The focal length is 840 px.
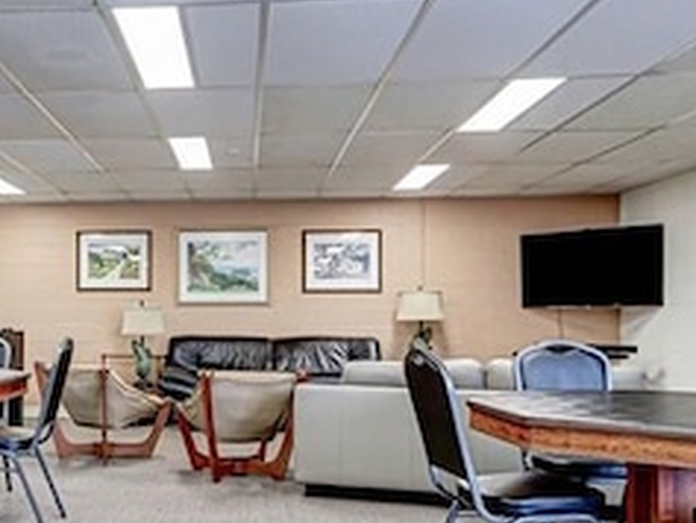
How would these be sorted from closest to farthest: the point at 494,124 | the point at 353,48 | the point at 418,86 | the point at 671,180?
the point at 353,48, the point at 418,86, the point at 494,124, the point at 671,180

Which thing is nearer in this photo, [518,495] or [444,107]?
[518,495]

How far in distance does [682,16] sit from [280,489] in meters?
3.24

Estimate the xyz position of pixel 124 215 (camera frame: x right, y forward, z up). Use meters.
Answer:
(-2.47, 8.97, 0.50)

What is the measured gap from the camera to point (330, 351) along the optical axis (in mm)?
8816

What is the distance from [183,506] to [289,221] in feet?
16.2

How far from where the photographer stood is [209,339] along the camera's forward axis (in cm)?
874

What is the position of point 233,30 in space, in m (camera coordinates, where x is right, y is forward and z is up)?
(-0.53, 3.77, 1.02)

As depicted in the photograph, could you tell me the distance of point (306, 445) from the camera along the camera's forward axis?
4.96 metres

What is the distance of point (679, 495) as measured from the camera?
10.5ft

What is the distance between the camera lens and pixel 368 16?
372 cm

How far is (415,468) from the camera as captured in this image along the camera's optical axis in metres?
4.89

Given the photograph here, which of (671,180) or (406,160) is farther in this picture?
(671,180)

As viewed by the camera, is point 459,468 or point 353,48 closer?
point 459,468

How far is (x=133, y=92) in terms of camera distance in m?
4.65

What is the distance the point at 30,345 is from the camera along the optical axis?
8748mm

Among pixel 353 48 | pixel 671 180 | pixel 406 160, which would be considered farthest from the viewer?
pixel 671 180

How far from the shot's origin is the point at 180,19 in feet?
11.8

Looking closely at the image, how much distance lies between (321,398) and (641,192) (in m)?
5.26

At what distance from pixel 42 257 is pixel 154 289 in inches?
51.5

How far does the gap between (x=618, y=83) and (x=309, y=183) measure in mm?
3444

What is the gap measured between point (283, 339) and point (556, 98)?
4422 millimetres

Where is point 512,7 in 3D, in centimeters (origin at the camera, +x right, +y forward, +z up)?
(62, 377, 103)
